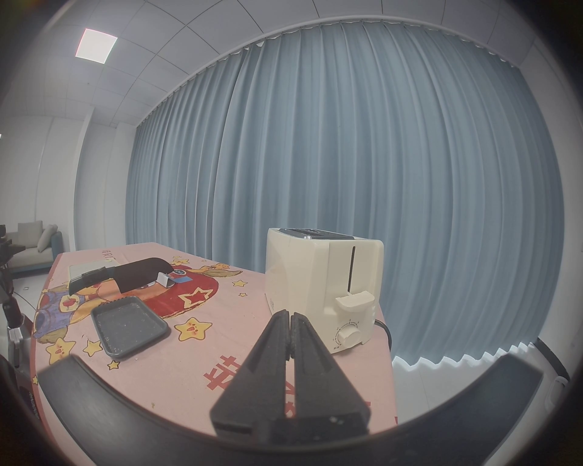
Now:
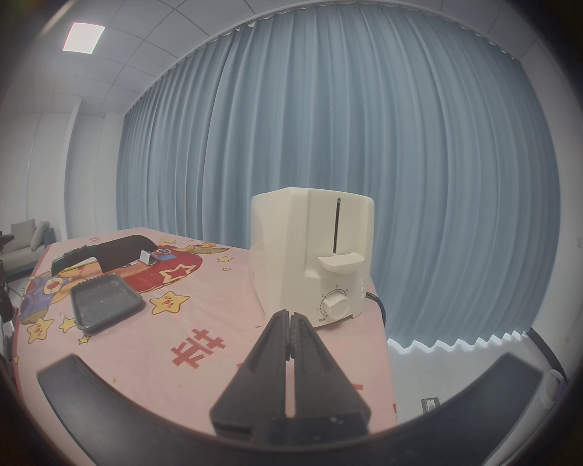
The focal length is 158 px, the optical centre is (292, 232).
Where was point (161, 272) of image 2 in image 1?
[180, 296]
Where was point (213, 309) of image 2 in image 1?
[237, 336]
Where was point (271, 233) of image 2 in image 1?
[294, 276]
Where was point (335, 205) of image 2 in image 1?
[350, 253]
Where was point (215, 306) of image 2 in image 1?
[238, 333]
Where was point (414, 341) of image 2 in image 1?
[421, 358]
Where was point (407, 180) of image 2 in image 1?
[413, 200]
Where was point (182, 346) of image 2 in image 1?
[214, 372]
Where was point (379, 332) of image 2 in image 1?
[385, 356]
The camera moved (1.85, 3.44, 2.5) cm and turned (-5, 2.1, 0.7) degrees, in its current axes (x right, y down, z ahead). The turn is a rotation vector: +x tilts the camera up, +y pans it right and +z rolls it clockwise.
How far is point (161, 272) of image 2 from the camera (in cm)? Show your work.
Match in image 1: (180, 296)
Lens distortion: too large to triangulate
Depth by eye ~ 26.7 cm
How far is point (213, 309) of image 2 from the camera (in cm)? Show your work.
Match in image 1: (237, 336)
Lens distortion: too large to triangulate
Depth by eye ~ 18.9 cm
